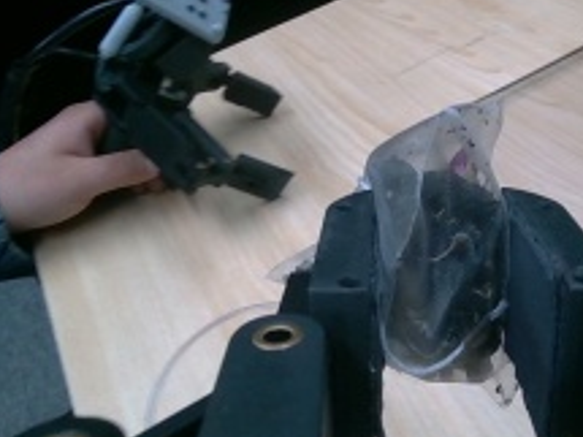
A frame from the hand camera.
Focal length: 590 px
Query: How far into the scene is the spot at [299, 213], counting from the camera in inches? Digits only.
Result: 15.4
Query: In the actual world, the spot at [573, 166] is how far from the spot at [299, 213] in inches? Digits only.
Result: 7.0
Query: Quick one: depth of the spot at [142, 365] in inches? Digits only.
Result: 13.5
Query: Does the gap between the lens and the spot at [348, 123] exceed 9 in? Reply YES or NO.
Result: YES
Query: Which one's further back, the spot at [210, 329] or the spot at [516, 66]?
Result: spot at [516, 66]
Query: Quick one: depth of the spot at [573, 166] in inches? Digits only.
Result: 13.8
